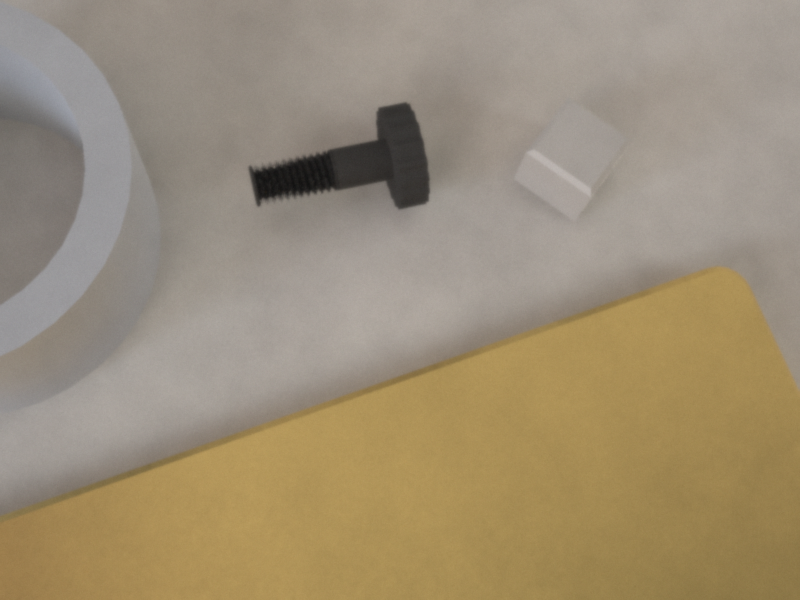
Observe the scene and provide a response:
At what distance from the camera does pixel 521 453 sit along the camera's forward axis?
0.888 feet

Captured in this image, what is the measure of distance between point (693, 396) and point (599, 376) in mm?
26

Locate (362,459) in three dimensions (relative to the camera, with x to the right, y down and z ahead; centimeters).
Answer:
(-1.0, 4.1, 26.7)

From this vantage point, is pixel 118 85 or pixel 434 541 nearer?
pixel 434 541

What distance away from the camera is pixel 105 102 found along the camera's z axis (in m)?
0.25

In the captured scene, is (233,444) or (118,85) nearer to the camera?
(233,444)

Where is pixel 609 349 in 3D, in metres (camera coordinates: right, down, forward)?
(0.057, 0.013, 0.280)

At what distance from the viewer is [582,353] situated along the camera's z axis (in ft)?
0.92

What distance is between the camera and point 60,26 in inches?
12.12

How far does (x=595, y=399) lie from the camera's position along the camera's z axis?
27.6 cm

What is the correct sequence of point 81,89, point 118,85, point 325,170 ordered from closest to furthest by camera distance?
point 81,89 < point 325,170 < point 118,85

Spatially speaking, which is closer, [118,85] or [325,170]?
[325,170]

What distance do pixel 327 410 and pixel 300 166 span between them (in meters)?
0.07

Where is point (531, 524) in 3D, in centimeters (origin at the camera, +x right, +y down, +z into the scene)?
(3.4, 5.8, 26.6)

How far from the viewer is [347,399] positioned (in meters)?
0.27

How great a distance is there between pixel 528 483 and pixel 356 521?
46 millimetres

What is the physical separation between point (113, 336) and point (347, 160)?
78 mm

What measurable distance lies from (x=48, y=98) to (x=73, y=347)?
0.222 feet

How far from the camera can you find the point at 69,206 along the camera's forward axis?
0.29 m

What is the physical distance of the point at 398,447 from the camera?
269 millimetres

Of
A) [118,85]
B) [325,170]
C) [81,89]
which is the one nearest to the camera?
[81,89]

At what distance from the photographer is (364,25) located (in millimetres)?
316

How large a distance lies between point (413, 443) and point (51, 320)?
3.76 inches
